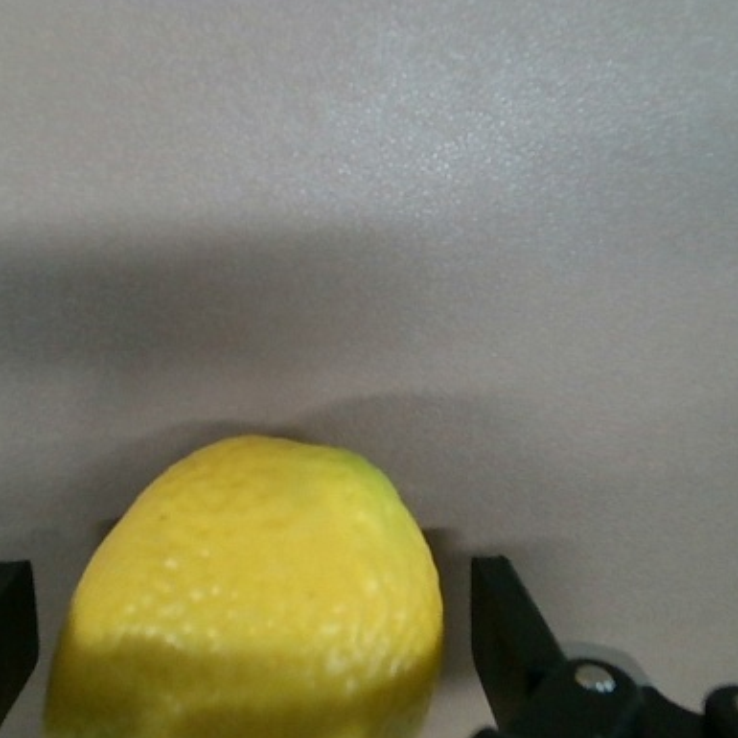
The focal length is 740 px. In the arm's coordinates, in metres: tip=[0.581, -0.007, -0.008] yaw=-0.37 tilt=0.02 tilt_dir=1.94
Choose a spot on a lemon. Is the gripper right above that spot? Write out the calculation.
Lemon: at (244, 604)
Where the gripper would land: (254, 570)
Offset right in the image ≈ 0.003 m
Offset up in the image ≈ 0.020 m (as if seen from straight overhead; perspective puts the point's pixel below the landing spot)
Image right, in the arm's axes = (cos(yaw), sin(yaw)) = (cos(-0.37), sin(-0.37)) = (0.932, -0.362)
Image up, in the arm's axes = (-sin(yaw), cos(yaw)) = (0.362, 0.932)
Move = offset right × image right + offset up × image up = 0.003 × (0.932, -0.362) + 0.020 × (0.362, 0.932) = (0.010, 0.018) m
Goal = tip + move = (0.581, -0.007) + (0.010, 0.018) = (0.591, 0.011) m
Distance to move = √(0.010² + 0.018²) = 0.021 m
Lined up (within 0.02 m)? 0.021 ≥ 0.02, so no
